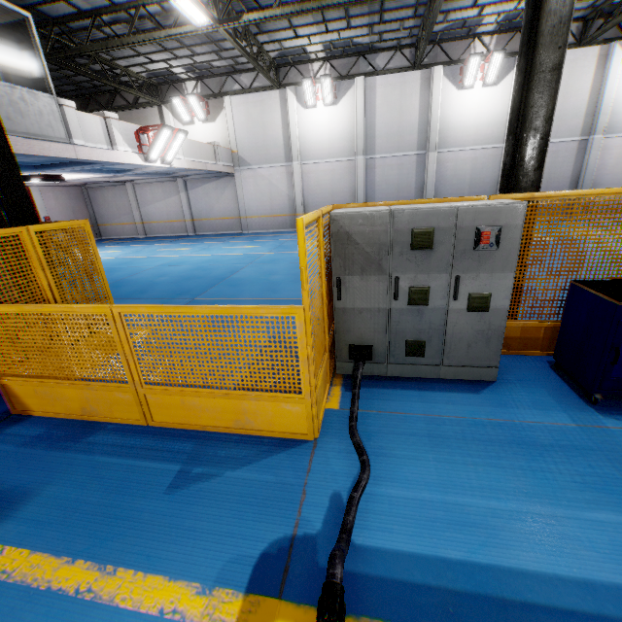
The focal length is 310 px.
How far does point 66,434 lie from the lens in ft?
11.8

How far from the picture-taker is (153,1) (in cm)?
1108

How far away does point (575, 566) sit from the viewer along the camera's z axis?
208 cm

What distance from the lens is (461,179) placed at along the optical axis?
1794 cm

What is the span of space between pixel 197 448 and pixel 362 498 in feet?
5.75

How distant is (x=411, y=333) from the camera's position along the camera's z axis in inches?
156

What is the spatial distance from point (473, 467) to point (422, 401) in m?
0.98

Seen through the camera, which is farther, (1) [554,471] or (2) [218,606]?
(1) [554,471]

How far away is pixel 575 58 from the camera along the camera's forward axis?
15.2 metres

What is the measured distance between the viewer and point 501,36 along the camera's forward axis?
1541 cm

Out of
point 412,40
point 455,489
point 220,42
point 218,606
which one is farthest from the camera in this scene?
point 412,40

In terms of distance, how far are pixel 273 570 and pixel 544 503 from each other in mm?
2171

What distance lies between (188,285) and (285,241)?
8010mm

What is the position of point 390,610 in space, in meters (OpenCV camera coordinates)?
(0.49, 1.86, 1.93)

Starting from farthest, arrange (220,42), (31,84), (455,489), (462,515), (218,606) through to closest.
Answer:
(31,84)
(220,42)
(455,489)
(462,515)
(218,606)

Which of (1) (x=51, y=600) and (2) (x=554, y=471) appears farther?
(2) (x=554, y=471)

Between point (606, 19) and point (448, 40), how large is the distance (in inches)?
251

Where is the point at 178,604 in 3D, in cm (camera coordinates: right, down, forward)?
(-86, 191, 203)

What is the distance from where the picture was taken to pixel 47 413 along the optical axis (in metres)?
3.92

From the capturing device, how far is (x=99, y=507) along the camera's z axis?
107 inches

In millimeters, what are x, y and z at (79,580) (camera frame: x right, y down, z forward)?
(-1635, 1902, 2193)

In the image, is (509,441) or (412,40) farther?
(412,40)

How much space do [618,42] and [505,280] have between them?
20.5 meters
